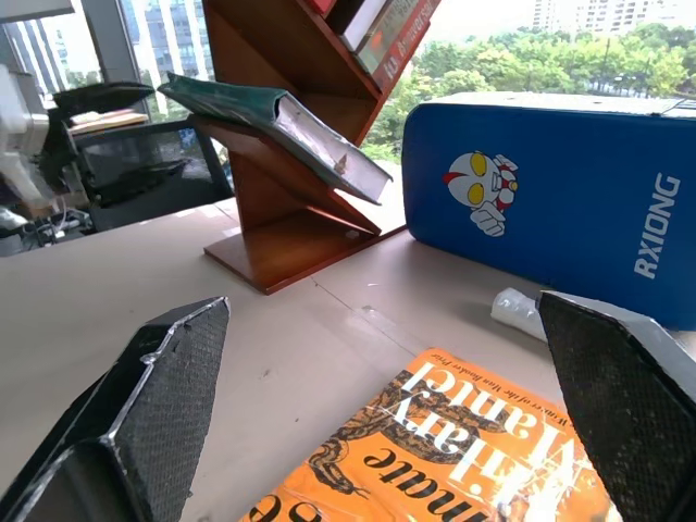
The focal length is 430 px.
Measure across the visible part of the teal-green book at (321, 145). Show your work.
True span ≈ 18.7 cm
Endpoints: (201, 80), (388, 181)
Apparent span = √((388 - 201)² + (181 - 80)²) = 213 px
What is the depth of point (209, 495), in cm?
24.9
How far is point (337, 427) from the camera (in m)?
0.28
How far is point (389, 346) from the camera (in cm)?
34.2
